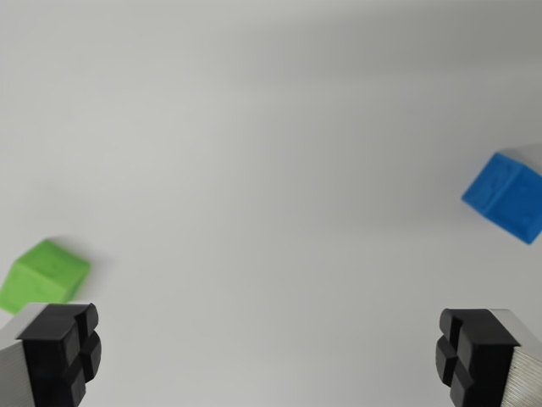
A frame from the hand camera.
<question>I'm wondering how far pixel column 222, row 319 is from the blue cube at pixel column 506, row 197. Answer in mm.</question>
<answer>306</answer>
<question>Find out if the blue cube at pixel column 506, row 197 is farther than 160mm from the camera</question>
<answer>Yes.</answer>
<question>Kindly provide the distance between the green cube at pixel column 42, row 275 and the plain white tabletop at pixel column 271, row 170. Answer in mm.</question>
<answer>239</answer>
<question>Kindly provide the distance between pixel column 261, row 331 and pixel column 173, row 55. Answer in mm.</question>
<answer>297</answer>
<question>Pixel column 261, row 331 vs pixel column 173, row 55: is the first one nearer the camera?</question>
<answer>No.</answer>
